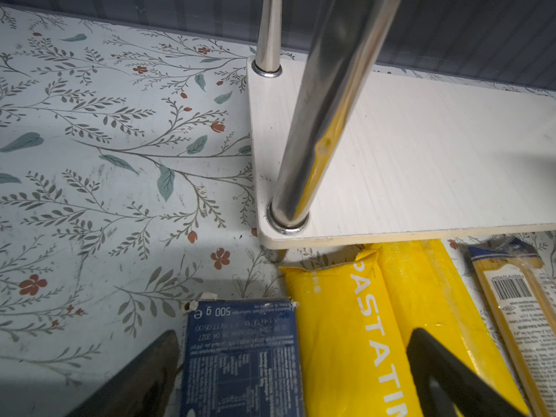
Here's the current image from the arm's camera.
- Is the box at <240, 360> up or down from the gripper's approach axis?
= down
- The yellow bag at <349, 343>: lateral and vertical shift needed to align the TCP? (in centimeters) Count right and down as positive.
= +3.9, +6.5
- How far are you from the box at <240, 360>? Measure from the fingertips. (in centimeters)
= 6.6
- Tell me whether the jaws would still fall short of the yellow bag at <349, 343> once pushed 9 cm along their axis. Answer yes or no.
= No.
